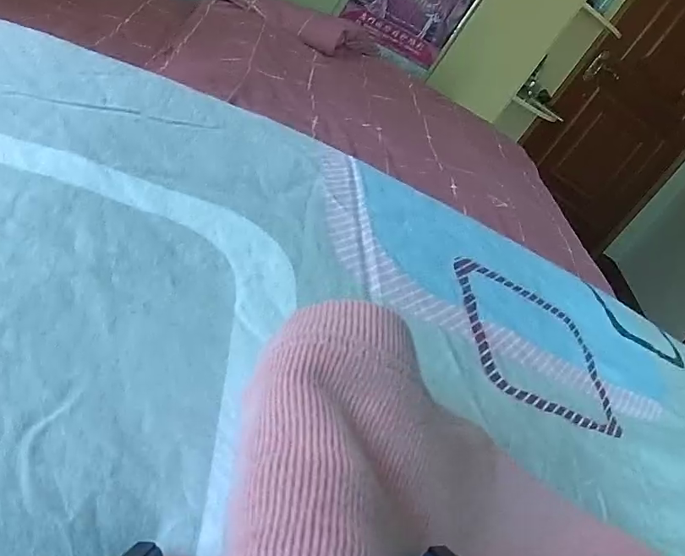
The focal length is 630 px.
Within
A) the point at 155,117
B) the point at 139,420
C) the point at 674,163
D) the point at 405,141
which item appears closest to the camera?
the point at 139,420

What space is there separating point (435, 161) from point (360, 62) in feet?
1.57

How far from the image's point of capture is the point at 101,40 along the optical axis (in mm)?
1104

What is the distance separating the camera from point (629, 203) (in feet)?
10.40

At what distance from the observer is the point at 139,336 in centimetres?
19.2

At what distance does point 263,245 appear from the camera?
0.874 ft

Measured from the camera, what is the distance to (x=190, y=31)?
4.131ft

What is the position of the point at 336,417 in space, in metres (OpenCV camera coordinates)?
(-0.001, 0.032, 0.144)

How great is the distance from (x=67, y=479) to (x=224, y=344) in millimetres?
78

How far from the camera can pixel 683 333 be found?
8.751 ft

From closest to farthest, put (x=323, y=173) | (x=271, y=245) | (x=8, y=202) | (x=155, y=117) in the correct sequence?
(x=8, y=202)
(x=271, y=245)
(x=155, y=117)
(x=323, y=173)

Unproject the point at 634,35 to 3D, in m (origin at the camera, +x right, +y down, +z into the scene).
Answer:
(1.369, -1.206, 2.609)

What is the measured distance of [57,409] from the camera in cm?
15.6

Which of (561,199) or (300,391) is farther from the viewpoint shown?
(561,199)

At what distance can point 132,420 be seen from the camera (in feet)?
0.55

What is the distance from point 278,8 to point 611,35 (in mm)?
1847

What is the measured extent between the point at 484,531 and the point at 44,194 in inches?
7.74

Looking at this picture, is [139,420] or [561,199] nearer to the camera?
[139,420]

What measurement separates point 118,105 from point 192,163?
0.06 meters

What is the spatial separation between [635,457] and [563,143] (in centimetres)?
289.5

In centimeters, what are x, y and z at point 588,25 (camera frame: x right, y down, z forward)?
(107.7, -115.8, 248.9)

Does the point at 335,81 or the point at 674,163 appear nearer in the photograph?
the point at 335,81

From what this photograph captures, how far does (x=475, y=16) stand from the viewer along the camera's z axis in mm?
2150
